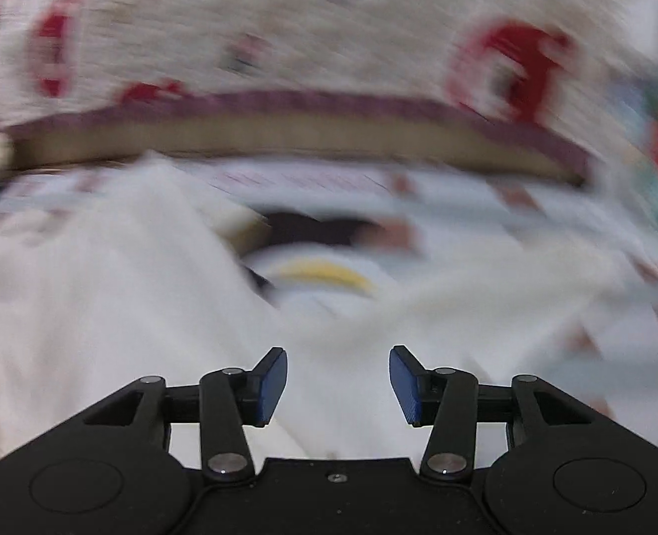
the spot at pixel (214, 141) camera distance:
664 millimetres.
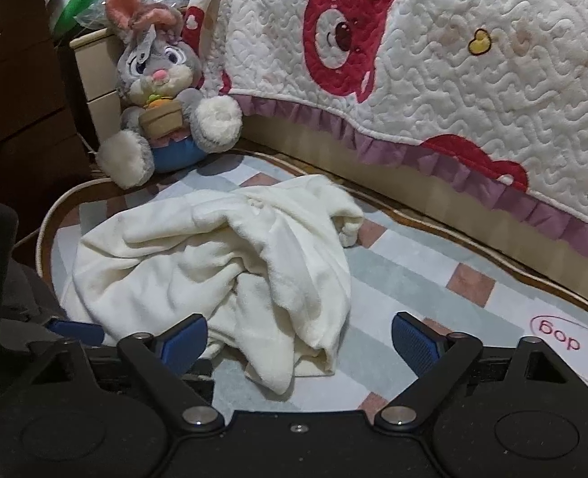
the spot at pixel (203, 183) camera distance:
599 millimetres.
